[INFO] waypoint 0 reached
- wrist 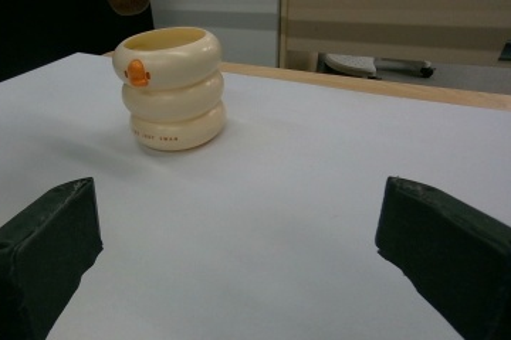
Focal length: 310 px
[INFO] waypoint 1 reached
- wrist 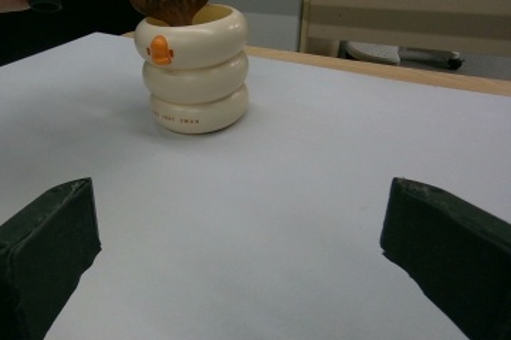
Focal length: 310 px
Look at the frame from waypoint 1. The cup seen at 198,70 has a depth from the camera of 260 mm.
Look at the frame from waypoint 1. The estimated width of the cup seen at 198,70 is 96 mm.
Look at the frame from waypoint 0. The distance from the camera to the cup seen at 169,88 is 268 mm.
